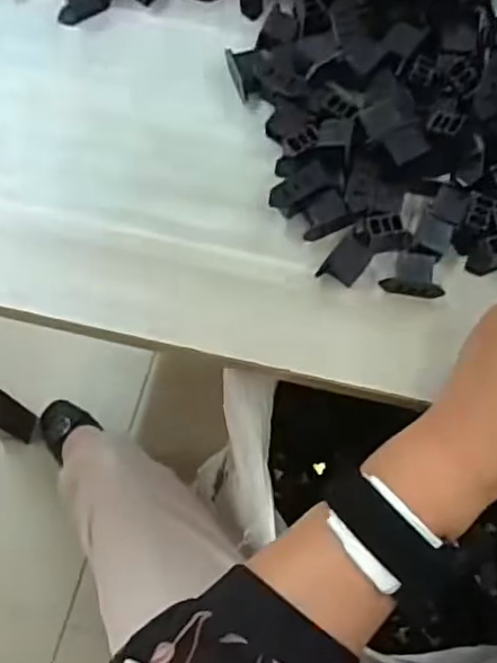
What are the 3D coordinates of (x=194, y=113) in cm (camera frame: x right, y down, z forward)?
(-2.9, -11.8, 40.0)

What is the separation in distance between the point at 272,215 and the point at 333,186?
0.115 ft

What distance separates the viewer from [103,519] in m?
0.578

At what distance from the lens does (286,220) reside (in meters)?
0.369

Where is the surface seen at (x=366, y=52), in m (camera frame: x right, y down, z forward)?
(0.064, -0.144, 0.382)

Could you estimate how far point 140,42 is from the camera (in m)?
0.414

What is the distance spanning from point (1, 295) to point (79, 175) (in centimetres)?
8.2

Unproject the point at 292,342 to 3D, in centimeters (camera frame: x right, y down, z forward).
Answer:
(2.3, 0.8, 34.9)

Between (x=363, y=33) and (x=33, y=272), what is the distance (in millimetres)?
217

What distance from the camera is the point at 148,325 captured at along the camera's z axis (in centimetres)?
35.6

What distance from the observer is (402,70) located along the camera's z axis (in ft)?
1.242

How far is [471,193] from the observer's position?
1.175ft

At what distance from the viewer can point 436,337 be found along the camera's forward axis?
13.52 inches

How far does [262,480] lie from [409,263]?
163 millimetres

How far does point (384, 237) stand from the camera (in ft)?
1.145

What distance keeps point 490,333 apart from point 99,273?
0.201 meters

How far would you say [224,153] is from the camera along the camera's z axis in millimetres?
391
